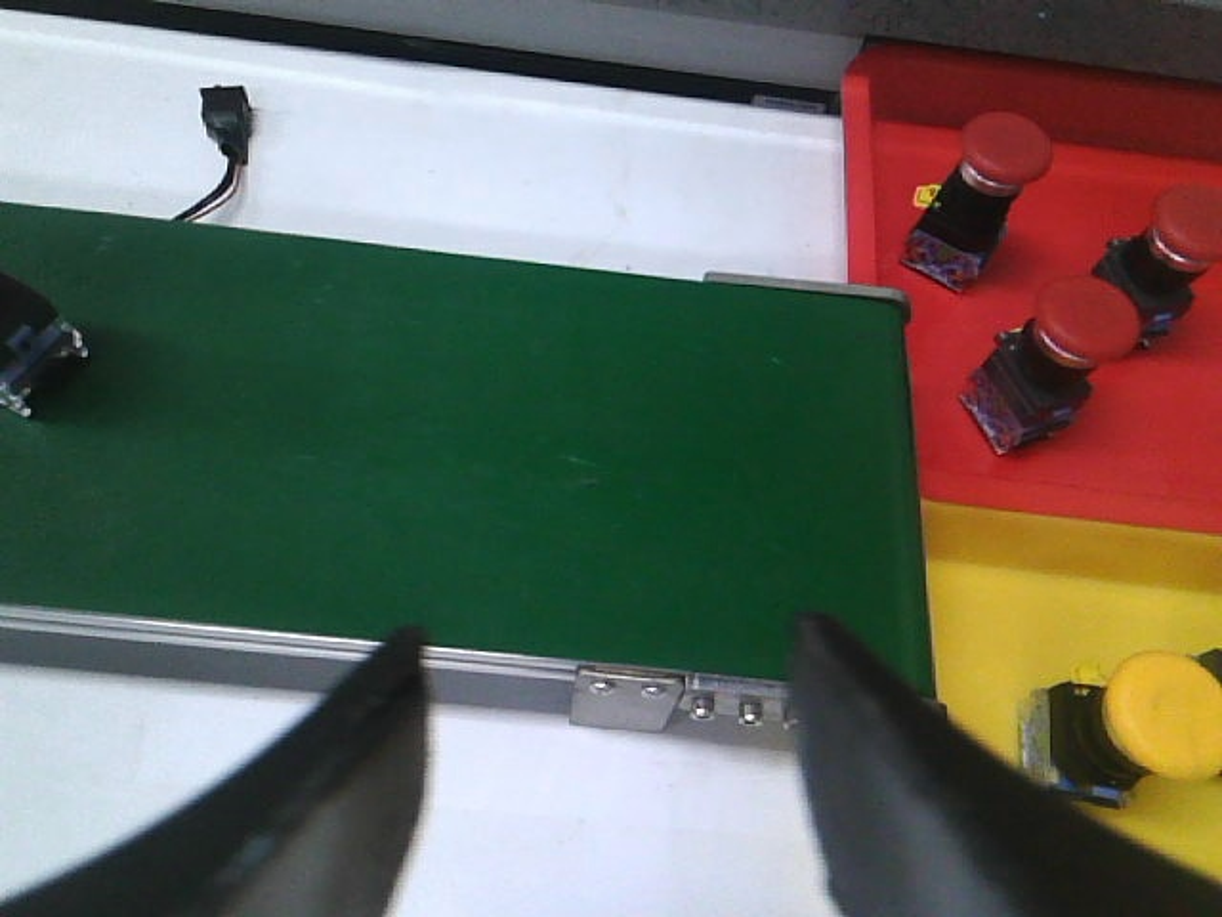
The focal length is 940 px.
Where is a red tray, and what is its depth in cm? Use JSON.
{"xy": [1138, 459], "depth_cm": 40.5}
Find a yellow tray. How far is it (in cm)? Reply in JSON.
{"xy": [1041, 600], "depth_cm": 37.2}
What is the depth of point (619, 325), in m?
0.340
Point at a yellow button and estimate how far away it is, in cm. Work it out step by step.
Location: (1159, 698)
Opposite edges: (1162, 652), (1162, 774)
Span in pixels = 774 − 652 = 122 px
True span ≈ 3.7 cm
Distance from the camera = focal length × true span ÷ span in pixels = 940 × 3.7 ÷ 122 = 28.5 cm
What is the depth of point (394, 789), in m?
0.097
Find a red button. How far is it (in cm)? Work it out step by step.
Location: (1007, 148)
Opposite edges: (963, 148), (1051, 148)
Span in pixels = 1051 − 963 = 88 px
True span ≈ 3.5 cm
Distance from the camera = focal length × true span ÷ span in pixels = 940 × 3.5 ÷ 88 = 37.4 cm
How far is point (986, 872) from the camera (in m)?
0.065
